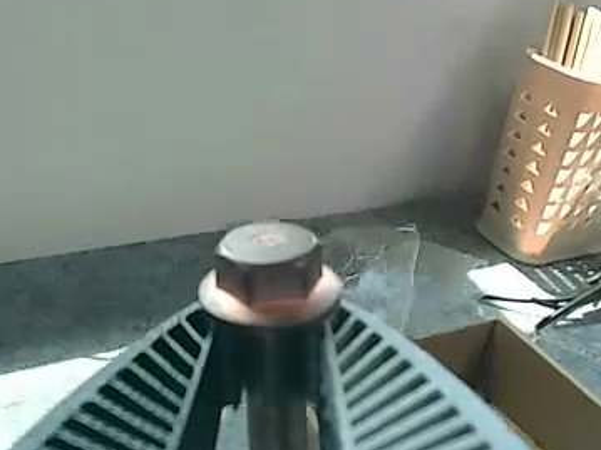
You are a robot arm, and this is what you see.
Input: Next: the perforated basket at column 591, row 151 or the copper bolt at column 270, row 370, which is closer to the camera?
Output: The nearer one is the copper bolt.
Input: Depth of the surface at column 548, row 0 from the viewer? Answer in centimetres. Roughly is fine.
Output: 64 centimetres or so.
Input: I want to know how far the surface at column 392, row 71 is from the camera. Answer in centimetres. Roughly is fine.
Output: 60 centimetres from the camera.
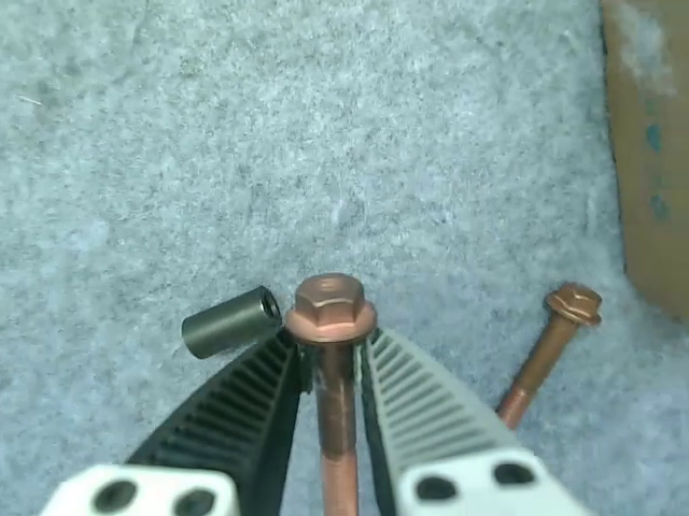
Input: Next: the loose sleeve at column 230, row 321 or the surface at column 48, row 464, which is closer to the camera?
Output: The nearer one is the loose sleeve at column 230, row 321.
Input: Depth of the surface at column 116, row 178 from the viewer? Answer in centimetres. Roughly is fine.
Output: 18 centimetres or so.
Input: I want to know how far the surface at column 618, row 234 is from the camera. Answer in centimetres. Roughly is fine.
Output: 18 centimetres from the camera.
